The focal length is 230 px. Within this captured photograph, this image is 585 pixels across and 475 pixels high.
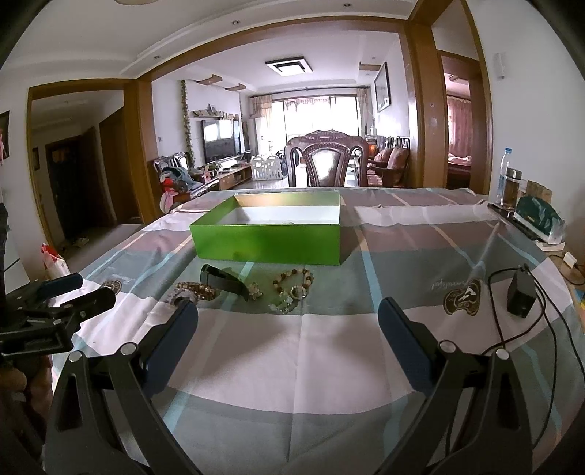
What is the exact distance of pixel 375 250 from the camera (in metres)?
0.397

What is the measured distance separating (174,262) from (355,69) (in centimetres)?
519.4

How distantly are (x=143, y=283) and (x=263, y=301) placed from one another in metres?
0.241

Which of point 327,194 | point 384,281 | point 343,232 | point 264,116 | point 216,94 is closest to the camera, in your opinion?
point 384,281

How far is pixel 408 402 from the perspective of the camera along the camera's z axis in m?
0.142

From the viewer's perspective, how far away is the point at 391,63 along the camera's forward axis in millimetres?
2448

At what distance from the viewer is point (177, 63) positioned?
206.3 cm

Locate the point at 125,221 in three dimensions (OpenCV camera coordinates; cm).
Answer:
(-303.6, -30.1, 335.6)

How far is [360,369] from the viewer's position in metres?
0.190

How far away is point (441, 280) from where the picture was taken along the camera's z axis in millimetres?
291

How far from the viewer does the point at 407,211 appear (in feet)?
1.774

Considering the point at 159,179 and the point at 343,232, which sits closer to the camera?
the point at 343,232

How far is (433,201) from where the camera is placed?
0.625 m

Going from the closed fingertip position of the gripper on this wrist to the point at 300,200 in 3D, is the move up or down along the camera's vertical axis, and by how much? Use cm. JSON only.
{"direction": "up", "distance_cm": 12.5}

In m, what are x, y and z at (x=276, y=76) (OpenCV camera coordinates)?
(-0.287, -3.643, 4.133)

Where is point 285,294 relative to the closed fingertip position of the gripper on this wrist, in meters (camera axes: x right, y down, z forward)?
(-0.006, 0.044, 0.184)

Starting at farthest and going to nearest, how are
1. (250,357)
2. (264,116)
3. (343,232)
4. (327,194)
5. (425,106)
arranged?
1. (264,116)
2. (425,106)
3. (327,194)
4. (343,232)
5. (250,357)

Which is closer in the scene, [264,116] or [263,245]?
[263,245]

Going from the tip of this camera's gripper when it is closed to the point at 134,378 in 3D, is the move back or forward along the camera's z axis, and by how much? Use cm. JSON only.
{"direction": "back", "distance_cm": 8.0}

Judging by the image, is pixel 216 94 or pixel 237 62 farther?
pixel 216 94

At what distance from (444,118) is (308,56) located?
9.118 ft

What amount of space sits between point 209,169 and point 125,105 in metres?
1.945

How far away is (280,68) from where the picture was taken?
3538mm

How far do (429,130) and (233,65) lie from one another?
3.486 meters

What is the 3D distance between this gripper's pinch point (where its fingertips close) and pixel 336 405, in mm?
125

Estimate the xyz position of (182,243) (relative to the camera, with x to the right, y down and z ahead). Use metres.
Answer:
(-0.255, 0.015, 0.497)

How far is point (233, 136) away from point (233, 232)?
17.787 ft
